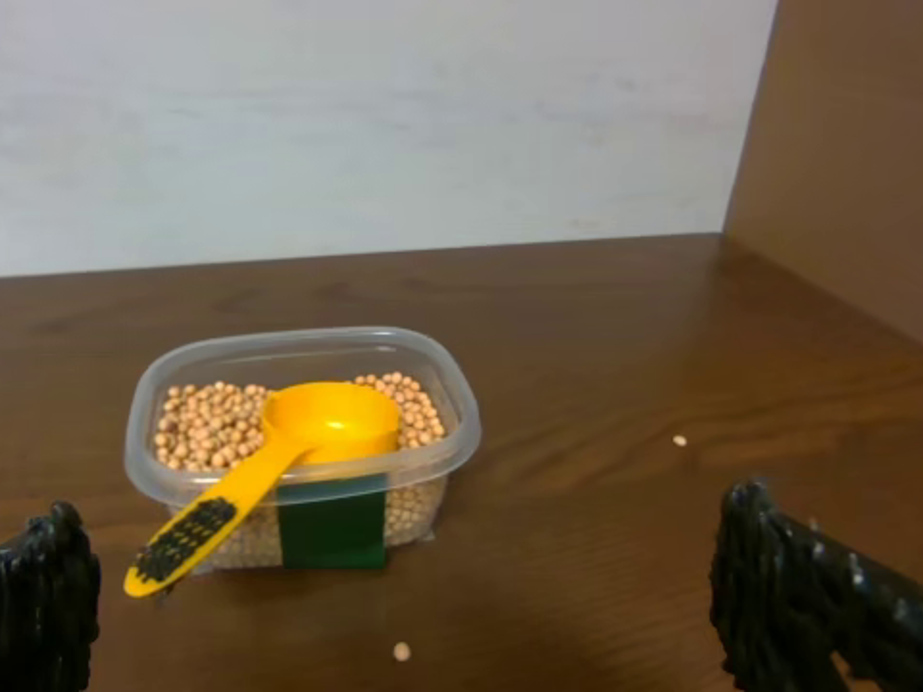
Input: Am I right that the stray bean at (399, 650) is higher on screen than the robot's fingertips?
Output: no
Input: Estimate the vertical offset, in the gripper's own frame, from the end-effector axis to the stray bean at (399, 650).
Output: down 15.7 centimetres
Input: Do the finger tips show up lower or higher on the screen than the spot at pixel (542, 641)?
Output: higher
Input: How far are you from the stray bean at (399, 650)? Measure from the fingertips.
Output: 19.4 centimetres
